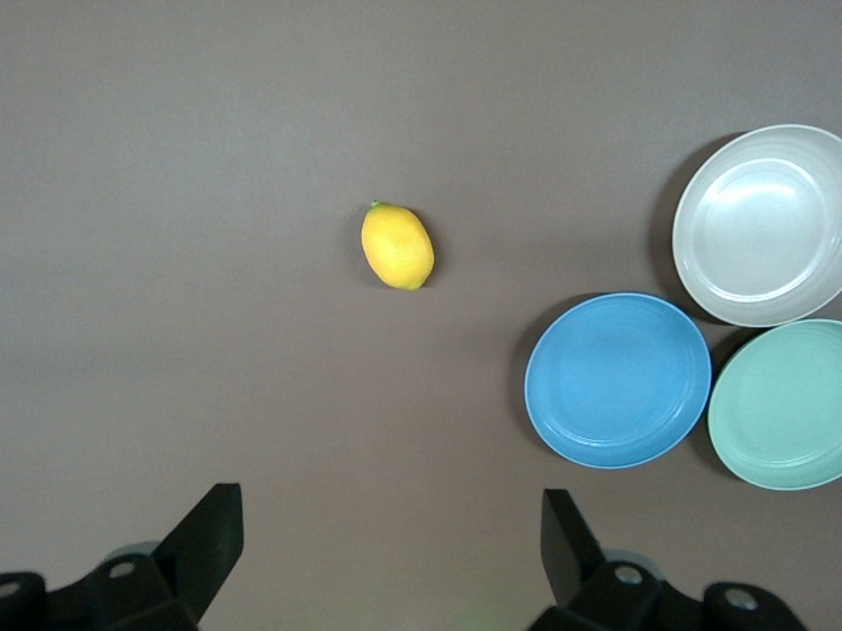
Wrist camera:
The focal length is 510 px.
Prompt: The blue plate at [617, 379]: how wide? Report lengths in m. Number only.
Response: 0.194

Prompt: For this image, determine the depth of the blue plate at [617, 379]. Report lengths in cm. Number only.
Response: 55.6

